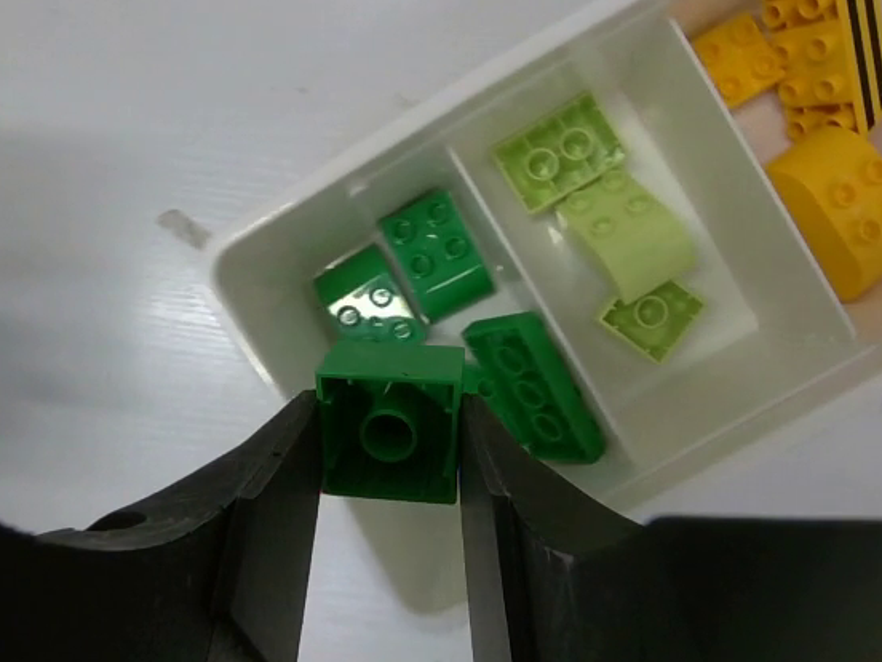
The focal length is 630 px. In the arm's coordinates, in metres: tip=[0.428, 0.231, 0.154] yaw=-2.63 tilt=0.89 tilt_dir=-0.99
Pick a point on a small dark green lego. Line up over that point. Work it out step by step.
Small dark green lego: at (389, 397)
Going straight down, the gripper lands at: (390, 408)
Error right in the image ≈ 0.001 m
Error up in the image ≈ 0.004 m
Image right, in the arm's axes = (cos(yaw), sin(yaw)) = (cos(-2.63), sin(-2.63)) = (-0.872, -0.490)
Image up, in the arm's axes = (-sin(yaw), cos(yaw)) = (0.490, -0.872)
Move = error right * image right + error up * image up = 0.001 * (-0.872, -0.490) + 0.004 * (0.490, -0.872) = (0.001, -0.004) m
Goal = tip + move = (0.428, 0.231) + (0.001, -0.004) = (0.429, 0.227) m
Distance to move = sqrt(0.001^2 + (-0.004)^2) = 0.004 m
Lined up before moving (within 0.02 m)? 0.004 < 0.02, so yes
